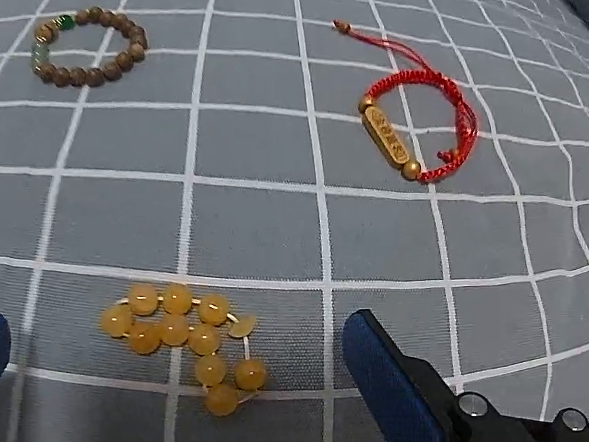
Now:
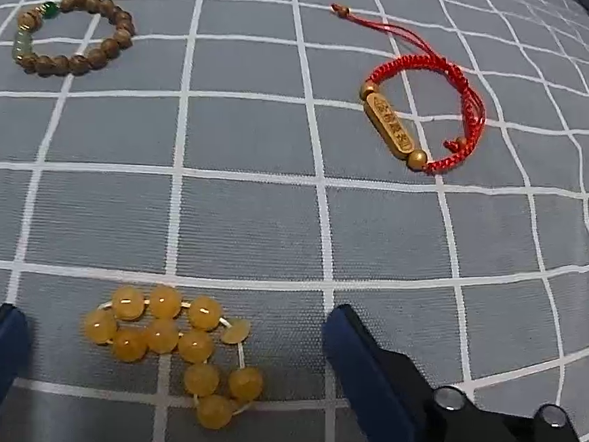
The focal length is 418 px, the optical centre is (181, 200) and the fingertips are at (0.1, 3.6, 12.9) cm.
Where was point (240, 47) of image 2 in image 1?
[247, 62]
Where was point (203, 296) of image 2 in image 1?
[211, 294]
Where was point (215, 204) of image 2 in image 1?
[222, 209]
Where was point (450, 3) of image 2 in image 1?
[447, 18]
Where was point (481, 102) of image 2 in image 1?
[474, 115]
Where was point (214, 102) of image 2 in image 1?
[223, 114]
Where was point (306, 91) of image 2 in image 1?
[308, 105]
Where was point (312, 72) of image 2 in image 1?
[314, 87]
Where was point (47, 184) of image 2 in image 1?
[66, 189]
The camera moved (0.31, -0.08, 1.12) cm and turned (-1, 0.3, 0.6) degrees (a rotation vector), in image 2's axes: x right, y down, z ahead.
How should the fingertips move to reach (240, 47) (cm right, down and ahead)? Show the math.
In image 1: (247, 62)
Lens distortion: small
Without the rotation = (247, 62) rotated by (1, -0.3, -0.6) degrees = (244, 53)
Shift in y = 53 - 47 = 6 px, too small to triangulate
Estimated depth ≈ 17.5 cm
Right of the camera ≈ 2.6 cm
Down from the camera ≈ -6.8 cm
From the fingertips = (right, down, depth) - fingertips = (2.6, -6.8, 17.5) - (0.1, 3.6, 12.9) = (2.5, -10.4, 4.6) cm
Would closing now pinch that exact spot? no
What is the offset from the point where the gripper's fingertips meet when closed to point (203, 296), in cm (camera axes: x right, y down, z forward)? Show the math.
In image 1: (211, 294)
Lens distortion: small
Without the rotation = (211, 294) rotated by (1, -0.3, -0.6) degrees = (210, 286)
Shift in y = 286 - 296 = -10 px
Pixels from centre = 286 - 200 = 86 px
Depth = (focal length * move down - pixels from centre * move ahead) / shift = (418 * (-0.08) - 86 * 1.12) / (-10) = (-33.44 - 96.32) / (-10) = -129.76 / (-10) = 13.0 cm
Right of the camera = (x - centre x) * depth / focal length = (203 - 181) * 13.0 / 418 = 0.7 cm
Down from the camera = (y - centre y) * depth / focal length = (296 - 200) * 13.0 / 418 = 3.0 cm
From the fingertips = (right, down, depth) - fingertips = (0.7, 3.0, 13.0) - (0.1, 3.6, 12.9) = (0.6, -0.6, 0.1) cm
Would closing now pinch that exact spot? yes
